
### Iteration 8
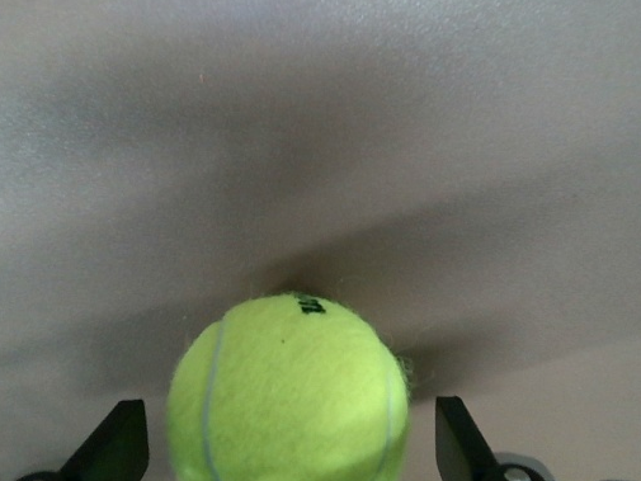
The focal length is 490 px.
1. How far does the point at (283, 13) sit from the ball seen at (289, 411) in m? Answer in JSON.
{"answer_m": 0.102}
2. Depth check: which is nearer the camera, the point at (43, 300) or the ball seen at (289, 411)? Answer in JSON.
{"answer": "ball seen at (289, 411)"}

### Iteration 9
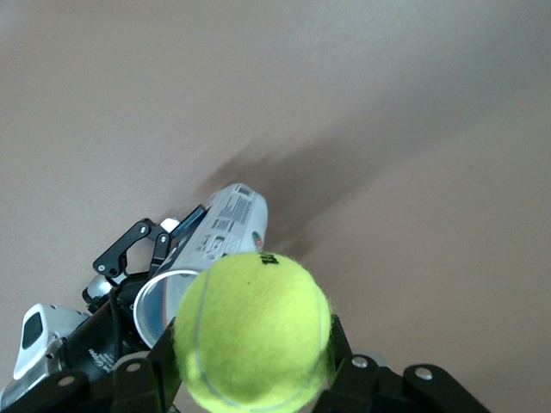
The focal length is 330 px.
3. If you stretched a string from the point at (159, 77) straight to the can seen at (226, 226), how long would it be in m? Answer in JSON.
{"answer_m": 0.204}
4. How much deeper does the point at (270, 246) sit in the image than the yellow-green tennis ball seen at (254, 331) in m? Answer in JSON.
{"answer_m": 0.299}
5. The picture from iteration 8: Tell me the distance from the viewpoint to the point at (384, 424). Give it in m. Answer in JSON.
{"answer_m": 0.124}
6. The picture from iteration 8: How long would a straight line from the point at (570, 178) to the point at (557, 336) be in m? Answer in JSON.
{"answer_m": 0.055}

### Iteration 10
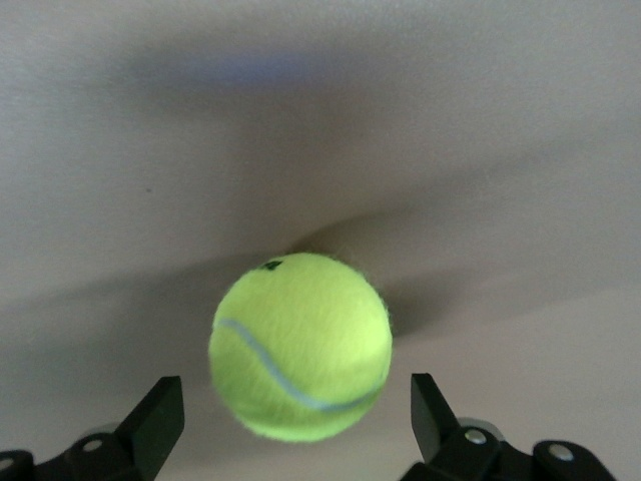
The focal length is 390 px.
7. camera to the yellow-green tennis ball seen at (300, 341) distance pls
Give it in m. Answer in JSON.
{"answer_m": 0.122}
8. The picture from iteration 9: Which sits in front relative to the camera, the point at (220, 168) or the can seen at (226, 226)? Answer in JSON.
{"answer": "can seen at (226, 226)"}
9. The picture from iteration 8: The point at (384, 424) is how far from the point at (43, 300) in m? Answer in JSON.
{"answer_m": 0.118}
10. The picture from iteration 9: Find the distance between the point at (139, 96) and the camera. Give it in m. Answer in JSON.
{"answer_m": 0.371}
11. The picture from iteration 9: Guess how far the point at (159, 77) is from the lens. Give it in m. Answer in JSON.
{"answer_m": 0.363}
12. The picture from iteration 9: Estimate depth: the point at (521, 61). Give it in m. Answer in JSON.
{"answer_m": 0.338}
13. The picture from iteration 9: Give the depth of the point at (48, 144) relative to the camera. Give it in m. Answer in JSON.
{"answer_m": 0.391}
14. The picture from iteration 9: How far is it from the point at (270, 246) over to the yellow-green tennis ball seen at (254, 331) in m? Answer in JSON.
{"answer_m": 0.299}
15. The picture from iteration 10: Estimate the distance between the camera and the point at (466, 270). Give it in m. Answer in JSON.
{"answer_m": 0.169}
